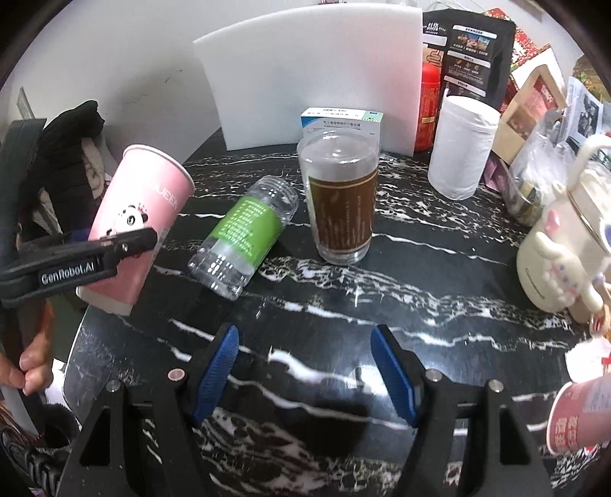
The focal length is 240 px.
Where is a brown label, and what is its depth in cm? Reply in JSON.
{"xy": [344, 206], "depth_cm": 16.6}
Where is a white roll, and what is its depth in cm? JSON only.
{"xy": [467, 125], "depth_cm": 17.7}
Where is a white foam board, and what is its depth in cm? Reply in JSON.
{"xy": [259, 95], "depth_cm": 31.5}
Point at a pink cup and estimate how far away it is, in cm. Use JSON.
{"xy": [149, 189], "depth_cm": 15.2}
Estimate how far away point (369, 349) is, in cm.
18.6
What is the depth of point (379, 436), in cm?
14.3
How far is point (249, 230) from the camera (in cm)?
21.0
